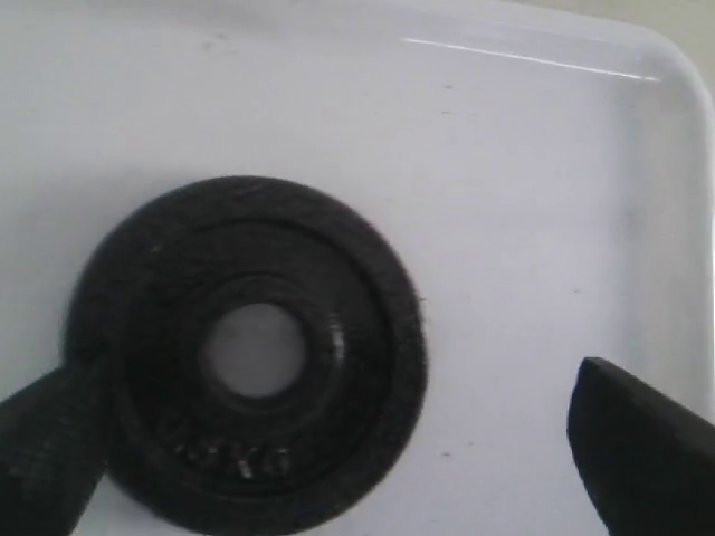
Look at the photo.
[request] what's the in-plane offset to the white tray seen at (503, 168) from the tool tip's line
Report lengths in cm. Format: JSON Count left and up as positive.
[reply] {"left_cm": -4.6, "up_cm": 3.4}
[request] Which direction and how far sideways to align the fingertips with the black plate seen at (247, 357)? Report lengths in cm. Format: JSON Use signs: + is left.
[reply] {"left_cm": 2.8}
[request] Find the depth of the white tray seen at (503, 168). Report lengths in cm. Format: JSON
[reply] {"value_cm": 16.9}
